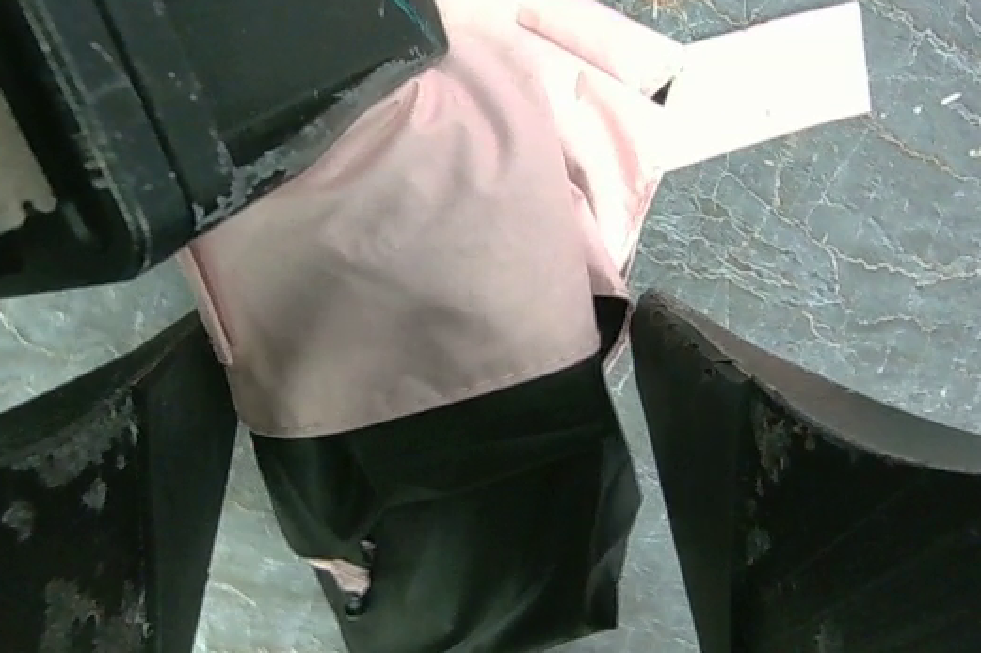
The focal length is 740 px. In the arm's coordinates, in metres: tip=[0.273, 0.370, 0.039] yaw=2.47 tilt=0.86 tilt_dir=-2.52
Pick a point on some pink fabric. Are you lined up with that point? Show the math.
Pink fabric: at (422, 273)
Where the gripper would land if lowered vertically: (440, 306)
Offset right in the picture ≈ -0.012 m
Offset up in the picture ≈ 0.011 m
Picture right, in the arm's axes = (cos(yaw), sin(yaw)) = (cos(2.47), sin(2.47)) = (-0.783, 0.622)
Picture up, in the arm's axes = (-sin(yaw), cos(yaw)) = (-0.622, -0.783)
Move = offset right · picture right + offset up · picture up = -0.012 · (-0.783, 0.622) + 0.011 · (-0.622, -0.783) = (0.003, -0.016) m
Target = tip + move = (0.273, 0.370) + (0.003, -0.016) = (0.276, 0.354) m
Distance to move = √(0.003² + (-0.016)²) = 0.016 m
Lined up (within 0.02 m)? 0.016 < 0.02, so yes
